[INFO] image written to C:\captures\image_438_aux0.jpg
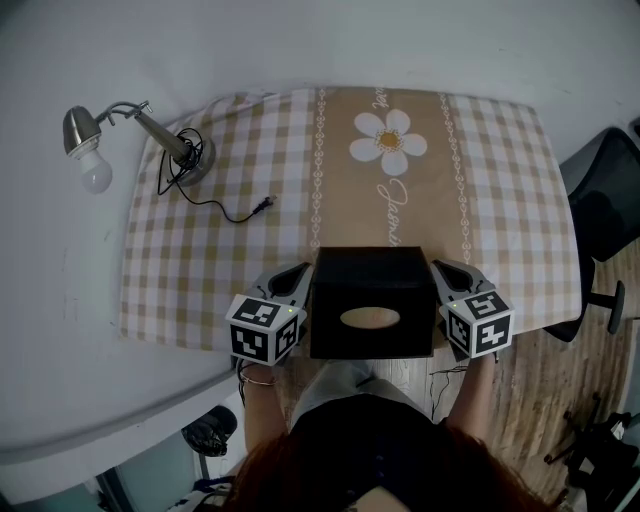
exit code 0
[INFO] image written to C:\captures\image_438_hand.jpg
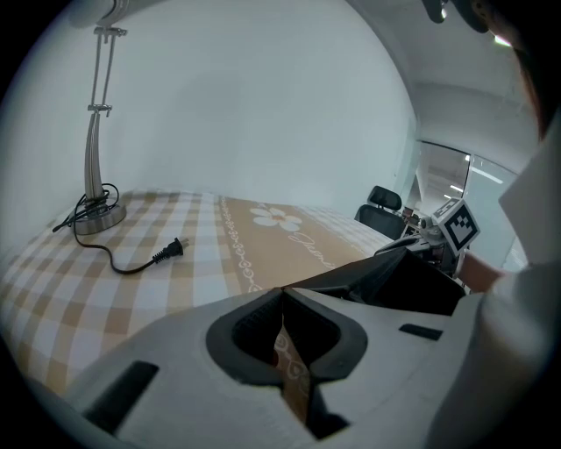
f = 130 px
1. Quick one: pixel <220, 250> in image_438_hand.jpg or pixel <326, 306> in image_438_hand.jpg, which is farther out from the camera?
pixel <220, 250> in image_438_hand.jpg
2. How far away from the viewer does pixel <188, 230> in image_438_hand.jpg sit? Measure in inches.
9.5 in
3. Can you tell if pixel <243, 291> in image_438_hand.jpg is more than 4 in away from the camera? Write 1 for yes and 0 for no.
1
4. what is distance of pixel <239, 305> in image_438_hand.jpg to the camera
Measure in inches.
2.9 in
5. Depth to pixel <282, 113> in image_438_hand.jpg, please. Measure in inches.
17.0 in
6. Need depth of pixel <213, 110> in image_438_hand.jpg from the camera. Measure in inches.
12.7 in
